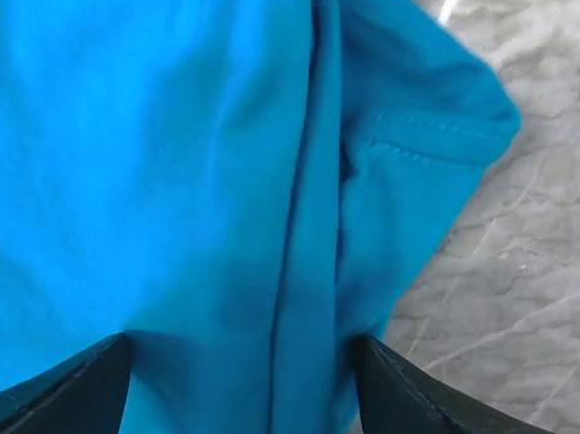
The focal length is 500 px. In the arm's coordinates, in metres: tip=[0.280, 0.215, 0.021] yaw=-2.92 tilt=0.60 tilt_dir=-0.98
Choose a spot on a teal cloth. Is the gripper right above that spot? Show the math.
Teal cloth: at (218, 172)
Spot straight below the gripper: (240, 348)
Gap right in the image ≈ 0.003 m
Gap up in the image ≈ 0.054 m
Image right, in the arm's axes = (cos(yaw), sin(yaw)) = (cos(-2.92), sin(-2.92)) = (-0.976, -0.220)
Image up, in the arm's axes = (-sin(yaw), cos(yaw)) = (0.220, -0.976)
Move = gap right × image right + gap up × image up = 0.003 × (-0.976, -0.220) + 0.054 × (0.220, -0.976) = (0.009, -0.053) m
Goal = tip + move = (0.280, 0.215) + (0.009, -0.053) = (0.289, 0.162) m
Length of the move = √(0.009² + (-0.053)²) = 0.054 m
Lined up (within 0.02 m)? 0.054 ≥ 0.02, so no
